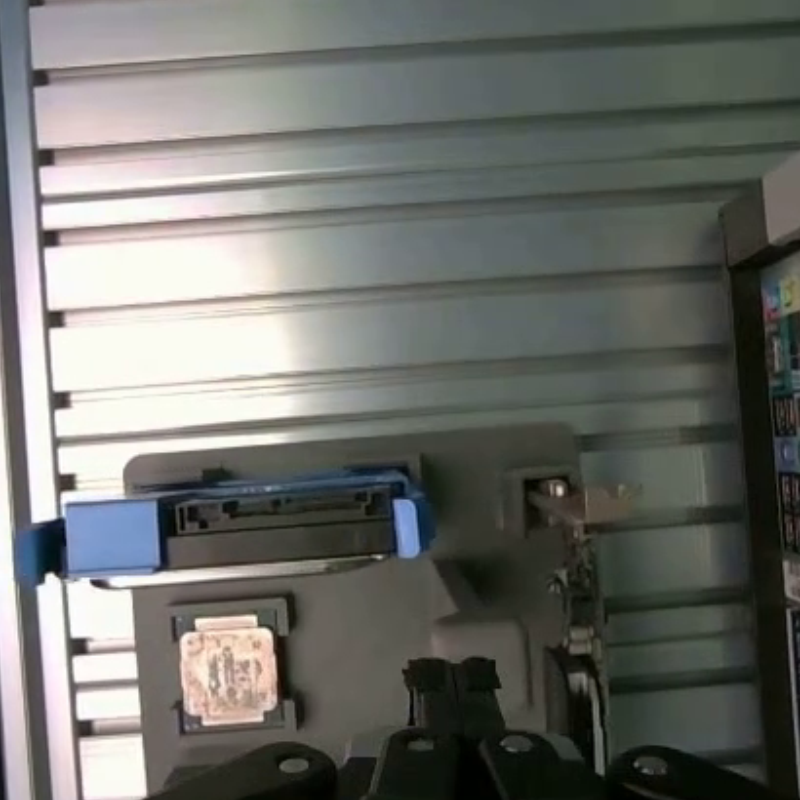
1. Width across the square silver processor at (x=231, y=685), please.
Approx. 4.4 cm
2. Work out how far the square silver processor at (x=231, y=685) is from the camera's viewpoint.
Approx. 35.0 cm
